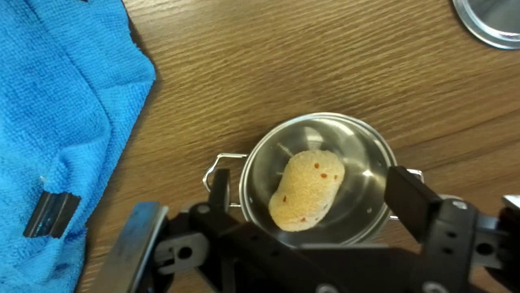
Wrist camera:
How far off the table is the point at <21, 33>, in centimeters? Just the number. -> 1.8
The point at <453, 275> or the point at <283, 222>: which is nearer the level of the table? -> point at <283, 222>
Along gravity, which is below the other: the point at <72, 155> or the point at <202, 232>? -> point at <72, 155>
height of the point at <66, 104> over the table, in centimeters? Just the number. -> 1.8
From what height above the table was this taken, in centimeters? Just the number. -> 21.1
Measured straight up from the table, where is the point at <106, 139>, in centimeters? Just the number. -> 2.1
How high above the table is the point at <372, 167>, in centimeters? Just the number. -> 2.4
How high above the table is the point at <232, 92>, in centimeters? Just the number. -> 0.0
